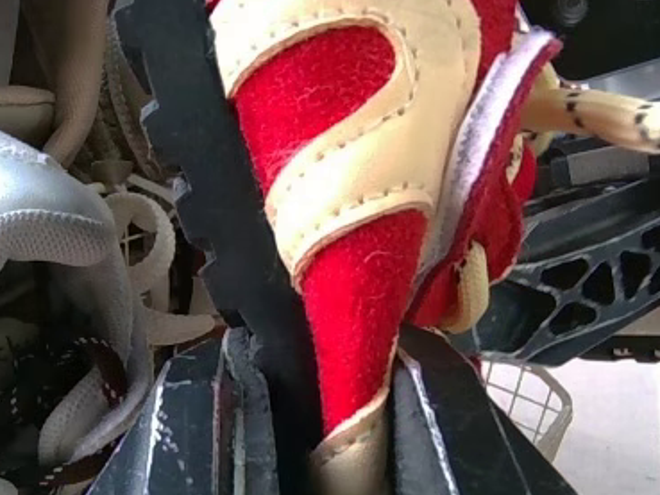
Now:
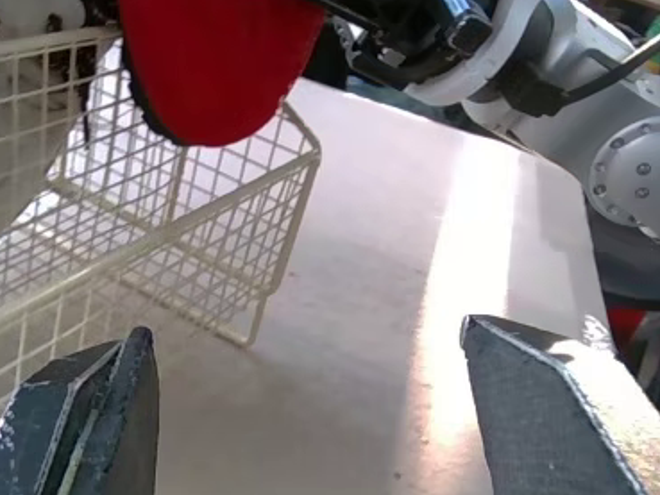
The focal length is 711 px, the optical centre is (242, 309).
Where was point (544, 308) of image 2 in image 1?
out of view
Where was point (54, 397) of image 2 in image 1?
on the gripper
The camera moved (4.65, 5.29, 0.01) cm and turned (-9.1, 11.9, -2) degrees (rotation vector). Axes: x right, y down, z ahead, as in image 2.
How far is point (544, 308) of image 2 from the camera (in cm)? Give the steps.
Match in image 1: out of view, so can't triangulate
Depth by eye ~ 47.4 cm
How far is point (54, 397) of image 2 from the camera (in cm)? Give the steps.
Match in image 1: it moves with the camera, so can't triangulate
Depth by eye ~ 7.3 cm
